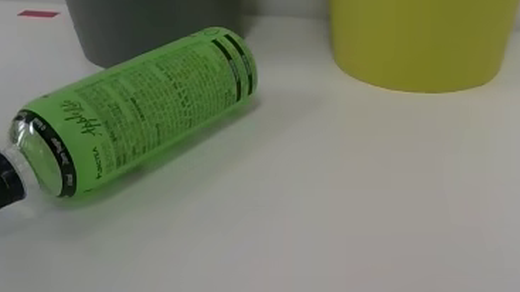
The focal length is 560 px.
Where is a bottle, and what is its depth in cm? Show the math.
Pixel: (104, 126)
Edge pixels: (93, 76), (131, 167)
Size in the image = √((131 − 93)² + (167 − 76)²) = 99 px
Actual size ≈ 5.9 cm
Depth = focal length × actual size / size in the image = 560 × 5.9 / 99 = 33.4 cm
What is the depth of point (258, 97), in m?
0.458
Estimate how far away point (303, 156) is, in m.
0.383
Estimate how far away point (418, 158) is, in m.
0.381
